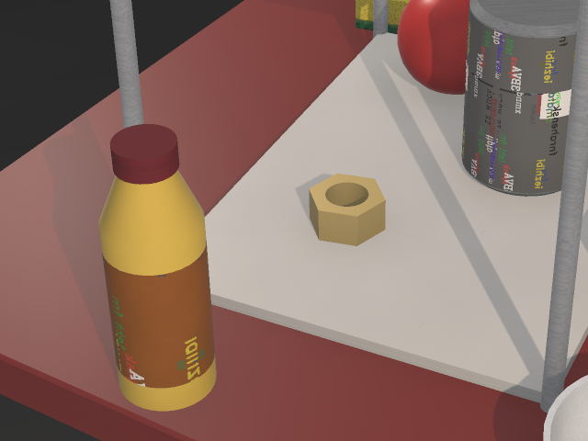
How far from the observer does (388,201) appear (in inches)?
32.49

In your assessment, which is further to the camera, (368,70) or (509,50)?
(368,70)

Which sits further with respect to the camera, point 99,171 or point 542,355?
point 99,171

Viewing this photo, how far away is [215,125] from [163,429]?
0.913ft

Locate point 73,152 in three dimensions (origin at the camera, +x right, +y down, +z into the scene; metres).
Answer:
(-0.137, -0.042, 0.891)

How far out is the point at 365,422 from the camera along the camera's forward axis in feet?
2.25

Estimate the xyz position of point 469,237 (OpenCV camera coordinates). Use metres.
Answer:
(0.097, 0.009, 0.794)

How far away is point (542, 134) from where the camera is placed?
0.80 m

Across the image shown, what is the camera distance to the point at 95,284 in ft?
2.56

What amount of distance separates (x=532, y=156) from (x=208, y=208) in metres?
0.19

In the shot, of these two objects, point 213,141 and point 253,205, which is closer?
point 253,205

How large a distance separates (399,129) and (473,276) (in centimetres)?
15.5

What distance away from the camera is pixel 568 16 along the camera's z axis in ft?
2.53

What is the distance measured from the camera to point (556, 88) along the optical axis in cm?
78.1

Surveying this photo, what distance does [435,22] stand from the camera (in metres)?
0.88

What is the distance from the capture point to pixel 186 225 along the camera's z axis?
64.5cm

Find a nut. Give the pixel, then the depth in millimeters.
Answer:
(347, 209), 784 millimeters
